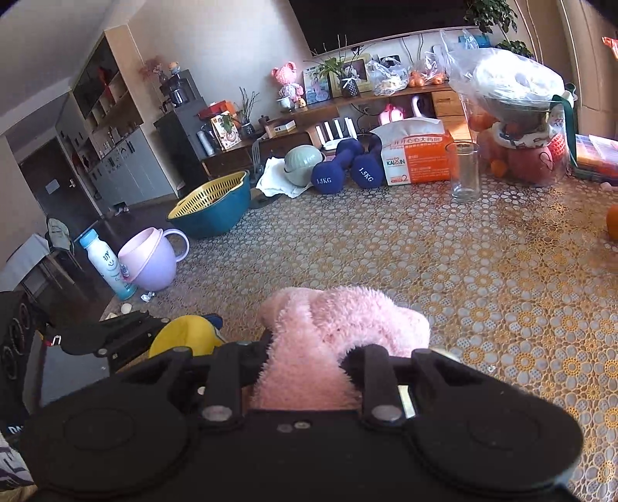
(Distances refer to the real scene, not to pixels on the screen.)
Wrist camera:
Measured point to point, the spot at pixel <128, 246> and the spot at pixel <138, 91> are 3.0 meters apart.
Relative to the camera, the spot at pixel <459, 178> sits at a depth of 0.4 meters.
From the look of it, the spot at pixel <151, 92> is 2.4 meters from the camera.
